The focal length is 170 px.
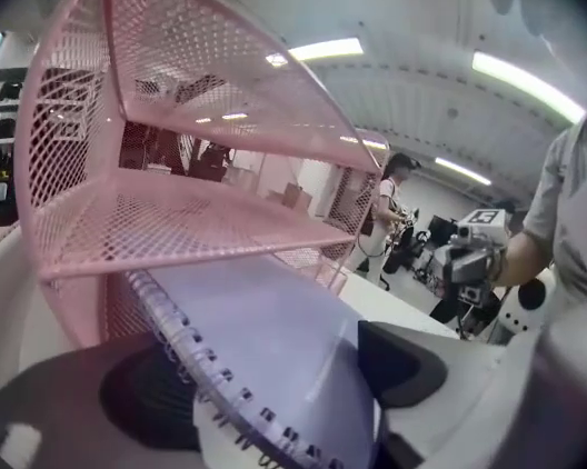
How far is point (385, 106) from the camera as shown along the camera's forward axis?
2.389 m

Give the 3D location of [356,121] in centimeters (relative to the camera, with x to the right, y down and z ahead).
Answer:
(145.7, -258.8, 336.8)

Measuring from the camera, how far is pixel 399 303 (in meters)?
0.414

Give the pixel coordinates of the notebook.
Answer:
(267, 341)

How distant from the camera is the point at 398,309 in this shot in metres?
0.387

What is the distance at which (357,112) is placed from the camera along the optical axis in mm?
2983

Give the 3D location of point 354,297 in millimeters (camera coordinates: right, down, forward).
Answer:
(149, 151, 381)

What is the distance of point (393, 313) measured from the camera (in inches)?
14.09

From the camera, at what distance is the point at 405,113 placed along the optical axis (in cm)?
235.0

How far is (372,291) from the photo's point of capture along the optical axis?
439 mm

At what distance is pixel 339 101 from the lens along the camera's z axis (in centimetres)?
277.6
